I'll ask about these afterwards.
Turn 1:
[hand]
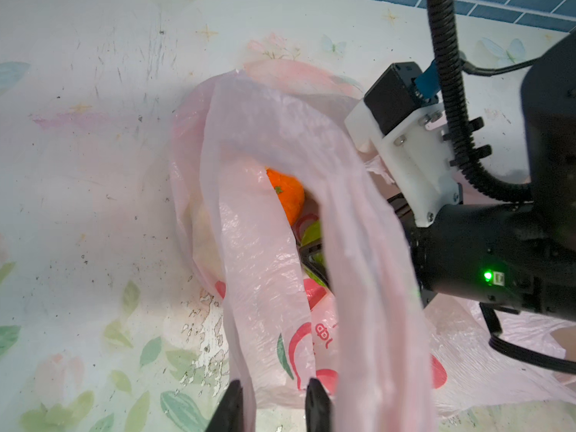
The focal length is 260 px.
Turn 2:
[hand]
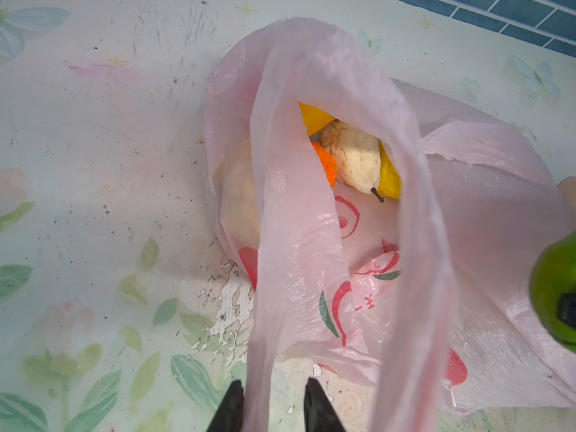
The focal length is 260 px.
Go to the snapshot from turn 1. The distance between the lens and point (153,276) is 10.2 in.
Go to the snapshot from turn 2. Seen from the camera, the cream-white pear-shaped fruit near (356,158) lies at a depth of 10.5 in.
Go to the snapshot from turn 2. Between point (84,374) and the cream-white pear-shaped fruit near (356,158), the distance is 11.9 in.
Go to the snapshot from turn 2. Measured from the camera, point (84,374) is 7.6 in away.
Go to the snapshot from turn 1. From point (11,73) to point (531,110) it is 18.8 in.
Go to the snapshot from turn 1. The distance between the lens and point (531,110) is 3.6 in.
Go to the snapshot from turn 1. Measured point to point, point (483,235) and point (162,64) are 15.9 in apart.
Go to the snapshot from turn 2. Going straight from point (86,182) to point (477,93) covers 23.6 in.
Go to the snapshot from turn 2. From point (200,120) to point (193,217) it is 4.6 in.
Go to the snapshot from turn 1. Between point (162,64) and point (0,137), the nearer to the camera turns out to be point (0,137).
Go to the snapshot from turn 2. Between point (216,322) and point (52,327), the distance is 5.3 in.
